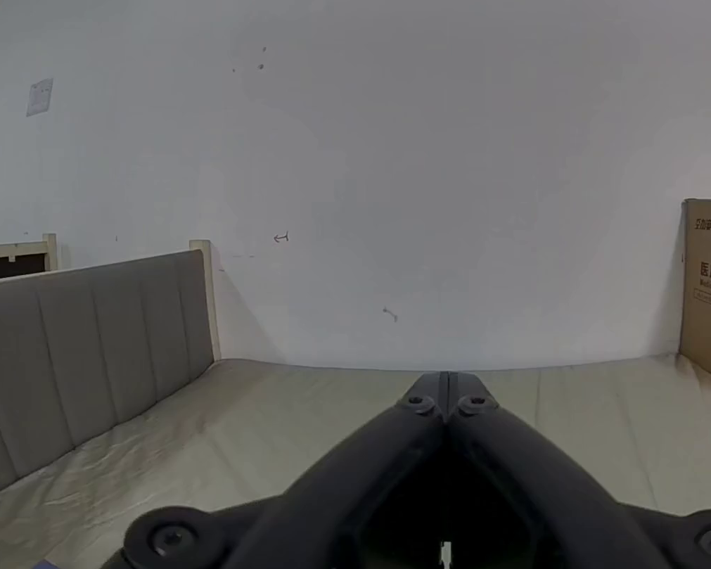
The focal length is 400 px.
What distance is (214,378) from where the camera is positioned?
45.37 inches

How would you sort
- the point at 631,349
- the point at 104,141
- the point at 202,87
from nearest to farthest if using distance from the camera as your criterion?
1. the point at 631,349
2. the point at 202,87
3. the point at 104,141

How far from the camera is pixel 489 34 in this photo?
0.951 metres

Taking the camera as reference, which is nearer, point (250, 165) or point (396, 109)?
point (396, 109)

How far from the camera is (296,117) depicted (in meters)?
1.134

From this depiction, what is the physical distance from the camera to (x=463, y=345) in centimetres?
114.4

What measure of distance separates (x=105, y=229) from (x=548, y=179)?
5.194 ft

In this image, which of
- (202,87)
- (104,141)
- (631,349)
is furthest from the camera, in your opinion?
(104,141)

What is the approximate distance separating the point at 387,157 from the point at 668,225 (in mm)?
887

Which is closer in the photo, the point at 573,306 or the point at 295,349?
the point at 573,306

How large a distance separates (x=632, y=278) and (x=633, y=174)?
32.1 cm

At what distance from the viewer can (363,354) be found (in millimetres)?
1220

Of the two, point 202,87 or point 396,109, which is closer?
point 396,109

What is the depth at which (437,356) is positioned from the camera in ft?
3.833

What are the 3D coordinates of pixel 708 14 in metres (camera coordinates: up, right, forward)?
(0.867, 1.149, 0.727)

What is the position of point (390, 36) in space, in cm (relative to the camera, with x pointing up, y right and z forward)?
(72.9, 7.7, 102.1)

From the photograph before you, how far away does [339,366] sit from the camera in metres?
1.246

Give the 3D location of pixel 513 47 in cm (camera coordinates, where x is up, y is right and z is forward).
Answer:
(68.2, 43.8, 94.2)

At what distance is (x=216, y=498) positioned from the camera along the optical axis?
2.037 feet

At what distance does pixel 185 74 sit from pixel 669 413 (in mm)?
1730

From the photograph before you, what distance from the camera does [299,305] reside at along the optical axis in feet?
4.066

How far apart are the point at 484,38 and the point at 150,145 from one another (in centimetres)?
118.5

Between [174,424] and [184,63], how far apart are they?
1133mm
